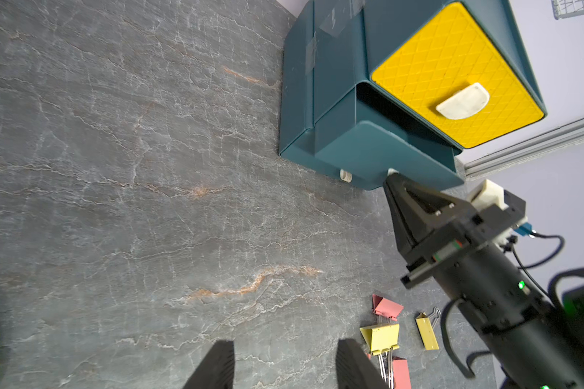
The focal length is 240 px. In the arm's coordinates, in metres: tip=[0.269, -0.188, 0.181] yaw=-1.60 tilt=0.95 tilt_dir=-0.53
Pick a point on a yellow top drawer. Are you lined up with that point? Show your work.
Yellow top drawer: pixel (448, 58)
Where the gripper would land if lowered vertically: (180, 323)
Offset right in the image ≈ 0.134 m
Offset up in the image ≈ 0.190 m
Image right, in the arm's axes = (cos(yaw), sin(yaw)) = (cos(-1.60), sin(-1.60)) = (-0.029, -1.000)
Image up, in the arm's axes = (-sin(yaw), cos(yaw)) = (1.000, -0.029)
Move = offset right × image right + offset up × image up = 0.134 × (-0.029, -1.000) + 0.190 × (1.000, -0.029) = (0.186, -0.140) m
Goal = tip + move = (0.269, -0.188) + (0.186, -0.140) = (0.455, -0.328) m
Distance to move = √(0.186² + (-0.140)²) = 0.233 m
Lined up (within 0.02 m)? 0.233 ≥ 0.02, so no
